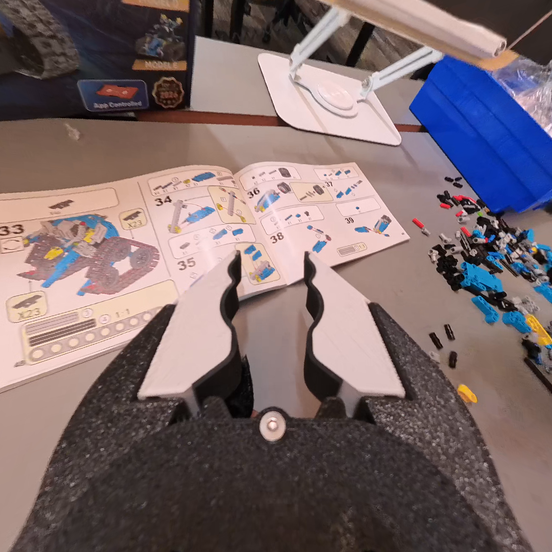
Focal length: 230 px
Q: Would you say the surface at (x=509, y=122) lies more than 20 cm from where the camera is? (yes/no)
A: yes
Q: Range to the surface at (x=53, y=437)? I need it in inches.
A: The estimated depth of the surface at (x=53, y=437) from the camera is 4.8 in.
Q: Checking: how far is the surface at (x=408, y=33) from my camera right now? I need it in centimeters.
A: The estimated depth of the surface at (x=408, y=33) from the camera is 23.1 cm.
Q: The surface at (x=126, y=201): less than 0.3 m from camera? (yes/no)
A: yes
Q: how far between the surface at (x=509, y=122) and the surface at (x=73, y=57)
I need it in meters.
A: Measured in 3D, the distance from the surface at (x=509, y=122) to the surface at (x=73, y=57) is 0.520 m.
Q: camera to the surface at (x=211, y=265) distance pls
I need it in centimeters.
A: The surface at (x=211, y=265) appears at a camera distance of 17.2 cm.
